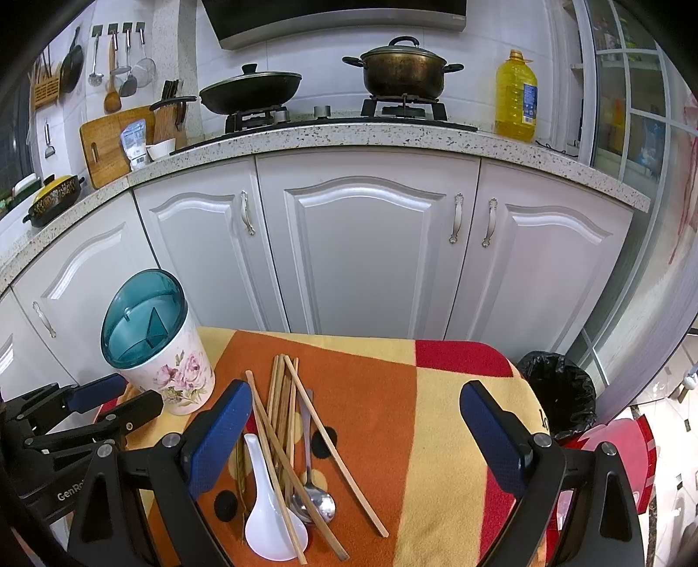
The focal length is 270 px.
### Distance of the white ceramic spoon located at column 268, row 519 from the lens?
Around 6.8 inches.

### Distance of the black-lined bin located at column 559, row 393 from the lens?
Around 21.9 inches.

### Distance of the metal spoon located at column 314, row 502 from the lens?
Around 7.7 inches.

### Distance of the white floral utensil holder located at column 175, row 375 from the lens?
Around 9.0 inches.

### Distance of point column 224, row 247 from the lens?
Around 25.0 inches.

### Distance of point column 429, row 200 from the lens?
Around 18.8 inches.

